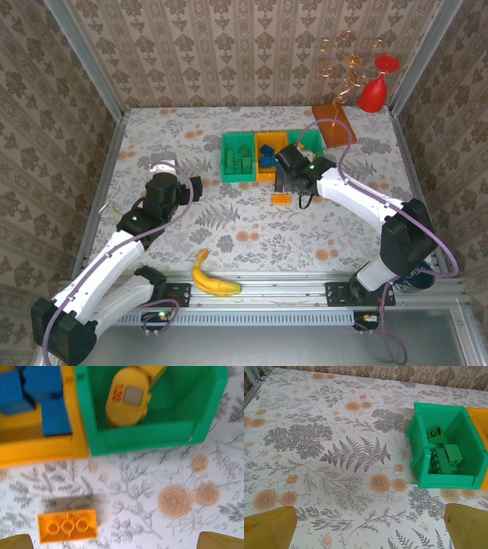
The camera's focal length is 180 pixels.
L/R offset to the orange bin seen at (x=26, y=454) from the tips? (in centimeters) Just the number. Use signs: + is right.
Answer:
-8.9
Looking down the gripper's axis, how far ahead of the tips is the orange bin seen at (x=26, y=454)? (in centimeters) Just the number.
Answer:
10.1
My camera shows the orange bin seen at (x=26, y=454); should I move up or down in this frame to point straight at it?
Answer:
up
